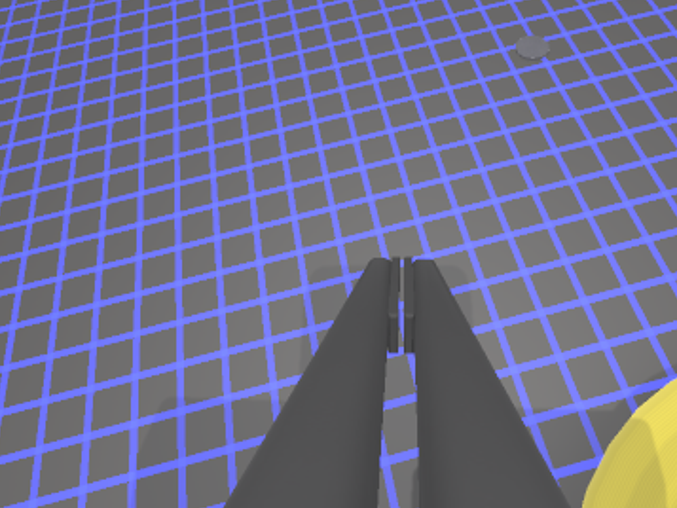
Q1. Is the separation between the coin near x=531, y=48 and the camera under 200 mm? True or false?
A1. False.

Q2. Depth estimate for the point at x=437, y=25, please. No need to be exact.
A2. 328 mm.

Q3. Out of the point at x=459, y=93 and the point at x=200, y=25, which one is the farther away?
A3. The point at x=200, y=25.

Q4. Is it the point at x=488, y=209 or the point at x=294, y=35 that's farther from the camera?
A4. The point at x=294, y=35.

